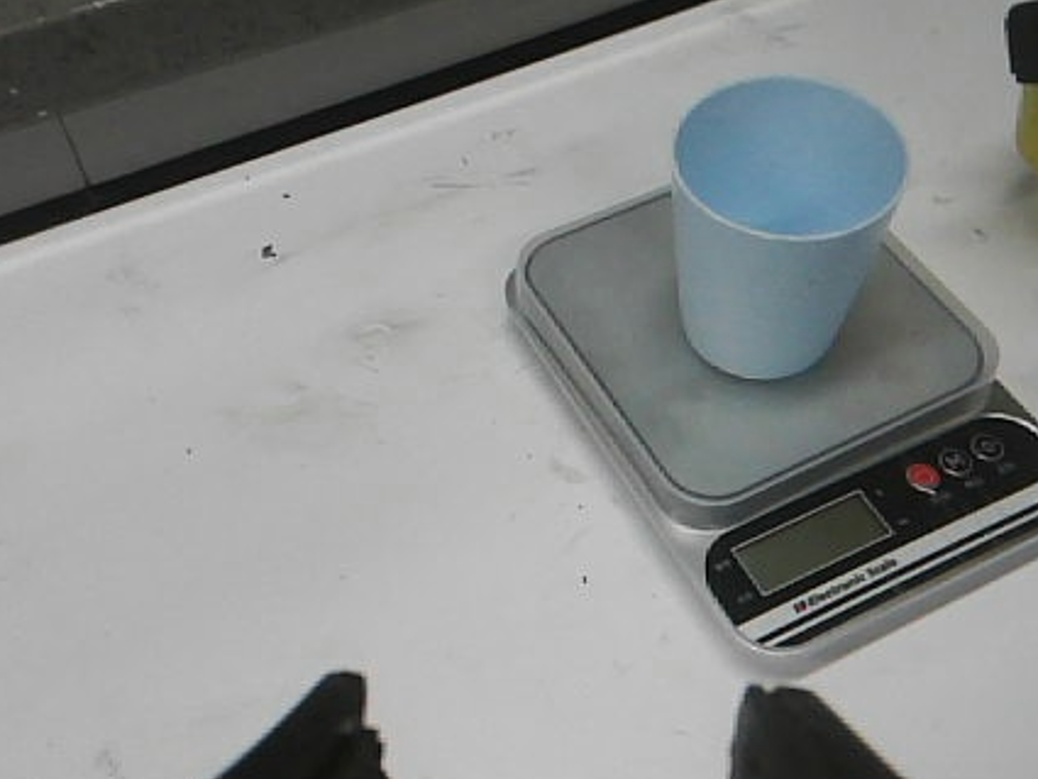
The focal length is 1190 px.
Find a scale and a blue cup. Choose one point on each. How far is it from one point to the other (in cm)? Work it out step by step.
Scale: at (831, 499), depth ≈ 42.4 cm
Blue cup: at (787, 164), depth ≈ 41.8 cm
Gap across the image ≈ 11.8 cm
Depth gap = 42.4 − 41.8 = 0.6 cm
Total distance = √(gap across the image² + depth gap²) = √(11.8² + 0.6²) = 11.8 cm
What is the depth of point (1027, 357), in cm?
49.1
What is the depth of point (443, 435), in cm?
46.9
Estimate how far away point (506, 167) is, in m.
0.560
